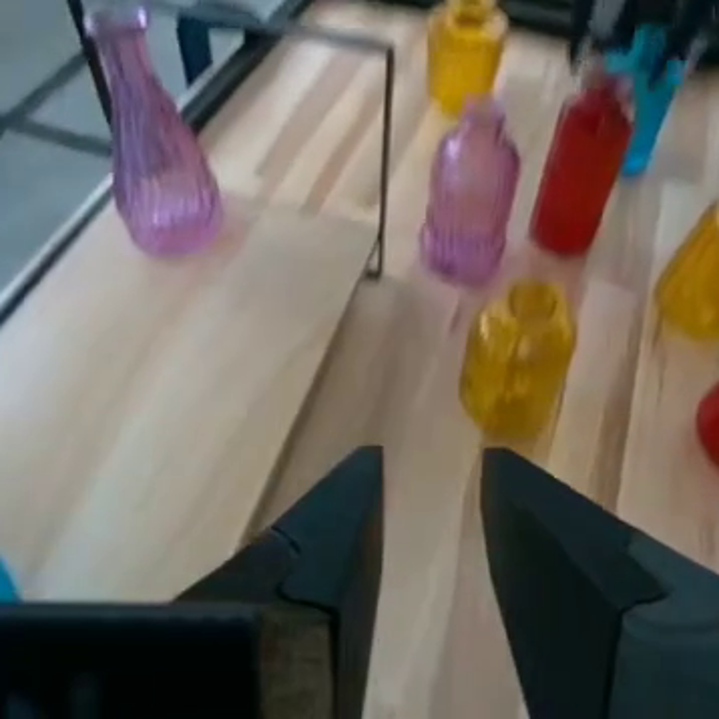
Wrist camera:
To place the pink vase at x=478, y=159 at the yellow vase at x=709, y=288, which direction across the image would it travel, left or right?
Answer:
right
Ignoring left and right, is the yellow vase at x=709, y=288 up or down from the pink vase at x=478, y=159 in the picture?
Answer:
down
